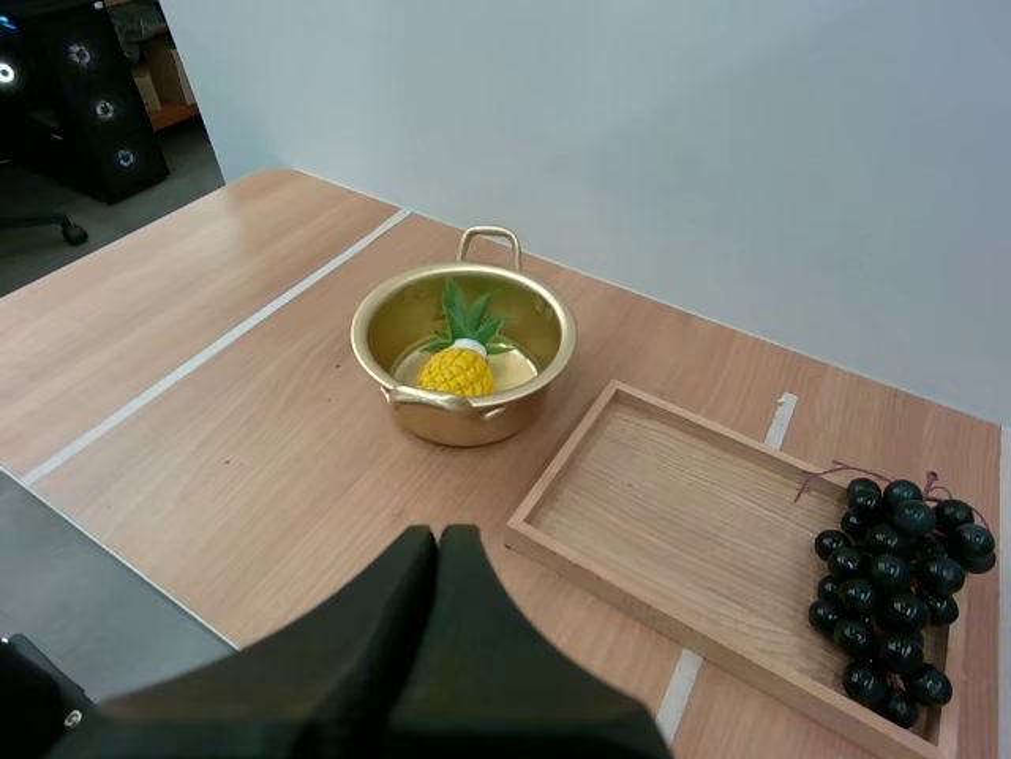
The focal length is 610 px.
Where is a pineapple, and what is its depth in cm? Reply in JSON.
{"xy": [458, 370], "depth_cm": 44.4}
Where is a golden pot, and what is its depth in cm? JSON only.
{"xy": [398, 317], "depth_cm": 50.3}
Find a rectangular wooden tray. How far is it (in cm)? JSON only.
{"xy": [665, 513], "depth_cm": 42.0}
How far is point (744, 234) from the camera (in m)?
0.516
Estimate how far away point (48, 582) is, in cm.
109.9
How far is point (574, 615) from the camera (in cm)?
37.5
